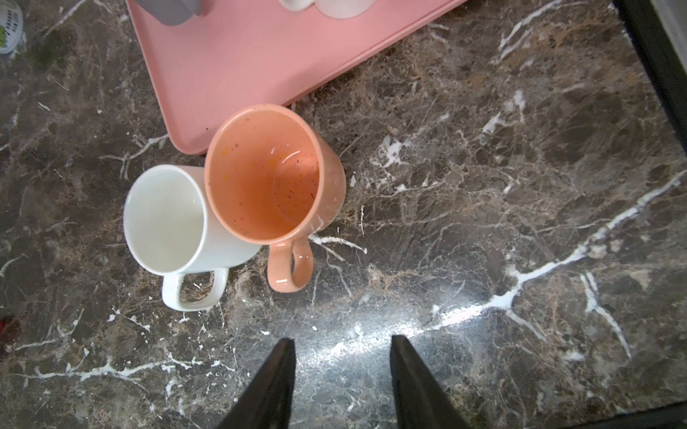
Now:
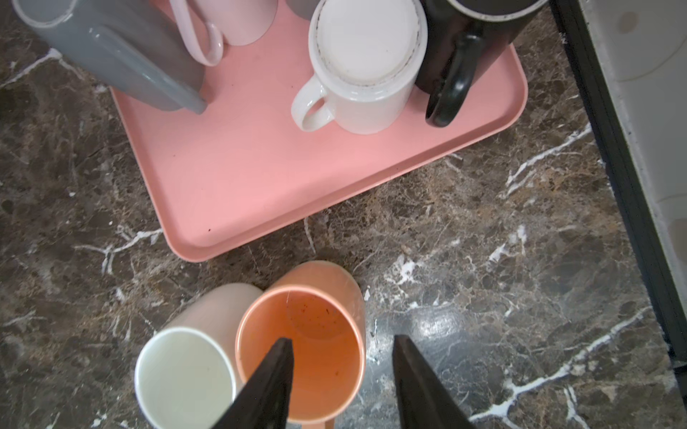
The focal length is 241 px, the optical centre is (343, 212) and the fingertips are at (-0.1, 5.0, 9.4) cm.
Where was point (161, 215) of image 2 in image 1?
[167, 118]
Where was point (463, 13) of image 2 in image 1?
out of view
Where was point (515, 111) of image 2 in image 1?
out of view
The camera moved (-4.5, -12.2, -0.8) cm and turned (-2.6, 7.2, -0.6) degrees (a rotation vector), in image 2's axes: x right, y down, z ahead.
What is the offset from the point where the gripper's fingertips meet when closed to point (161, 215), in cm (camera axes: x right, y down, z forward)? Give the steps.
In image 1: (167, 118)
Lens distortion: small
Corrected for the turn = (167, 118) rotated by (2.6, -7.2, 0.6) degrees = (112, 91)
Shift in y = 91 - 215 = -124 px
Pixels from centre = 91 - 212 = -121 px
Depth = (focal length * move down - pixels from centre * move ahead) / shift = (241 * (-12.2) - (-121) * (-0.8)) / (-124) = (-2940.2 - 96.8) / (-124) = -3037 / (-124) = 24.5 cm
Right of the camera = (x - centre x) * depth / focal length = (161 - 343) * 24.5 / 241 = -18.5 cm
Down from the camera = (y - centre y) * depth / focal length = (215 - 212) * 24.5 / 241 = 0.3 cm
Offset = (right, down, depth) - fingertips = (-18.5, 0.3, 24.5) - (-0.1, 5.0, 9.4) = (-18.4, -4.7, 15.1) cm
Would closing now pinch that exact spot? no
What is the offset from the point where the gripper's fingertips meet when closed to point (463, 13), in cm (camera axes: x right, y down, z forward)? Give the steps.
In image 1: out of view, so can't triangulate
Depth ≈ 14.0 cm
Right of the camera ≈ 7.0 cm
Down from the camera ≈ -10.9 cm
Offset = (right, down, depth) - fingertips = (7.0, -10.9, 14.0) - (-0.1, 5.0, 9.4) = (7.1, -15.9, 4.6) cm
Would closing now pinch that exact spot? no
